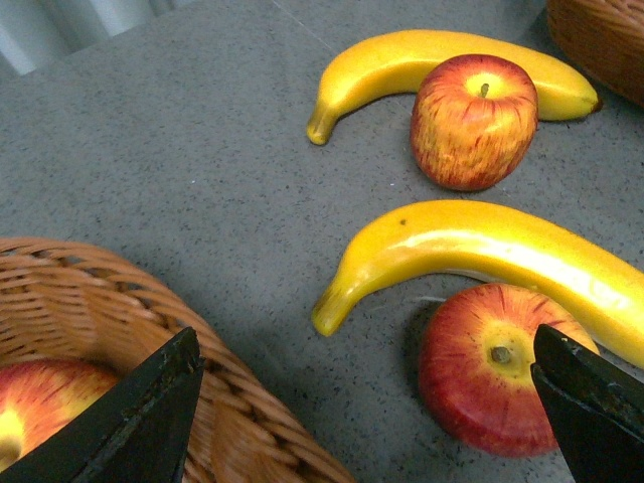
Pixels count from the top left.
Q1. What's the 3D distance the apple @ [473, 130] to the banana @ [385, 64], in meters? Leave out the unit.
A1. 0.102

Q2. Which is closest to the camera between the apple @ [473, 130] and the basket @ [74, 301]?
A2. basket

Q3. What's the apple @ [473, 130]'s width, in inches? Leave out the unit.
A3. 2.6

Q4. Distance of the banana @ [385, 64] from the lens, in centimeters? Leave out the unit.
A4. 27.6

